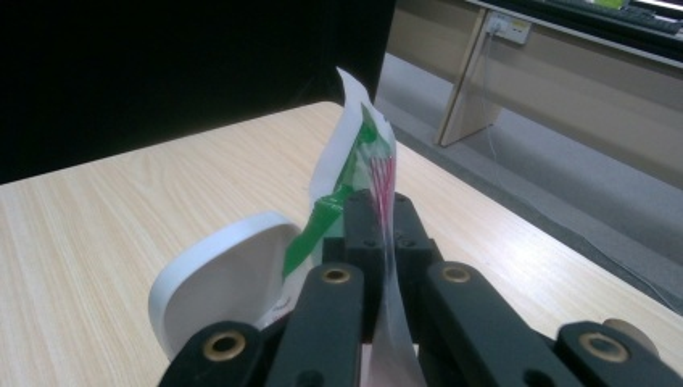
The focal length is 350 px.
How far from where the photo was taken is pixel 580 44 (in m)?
1.282

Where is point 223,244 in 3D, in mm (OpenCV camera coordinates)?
(-46, 19, 136)

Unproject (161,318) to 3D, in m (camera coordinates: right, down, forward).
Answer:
(-0.065, 0.045, 0.128)

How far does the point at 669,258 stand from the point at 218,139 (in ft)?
6.286

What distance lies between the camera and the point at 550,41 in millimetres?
1344

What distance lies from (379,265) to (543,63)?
163.4cm

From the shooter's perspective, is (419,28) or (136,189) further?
(419,28)

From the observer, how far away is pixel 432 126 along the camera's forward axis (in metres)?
2.051

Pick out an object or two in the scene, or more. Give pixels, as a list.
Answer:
- thin film (379,162)

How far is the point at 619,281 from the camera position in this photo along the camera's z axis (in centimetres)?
40.4

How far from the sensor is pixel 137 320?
11.39 inches

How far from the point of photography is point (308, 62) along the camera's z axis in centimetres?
97.3

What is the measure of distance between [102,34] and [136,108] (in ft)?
0.431

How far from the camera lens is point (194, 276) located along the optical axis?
130mm

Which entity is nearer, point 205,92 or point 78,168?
point 78,168

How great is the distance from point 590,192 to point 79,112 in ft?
6.956

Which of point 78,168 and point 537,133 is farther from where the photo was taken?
point 537,133

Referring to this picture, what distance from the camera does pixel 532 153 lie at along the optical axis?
201.4 cm
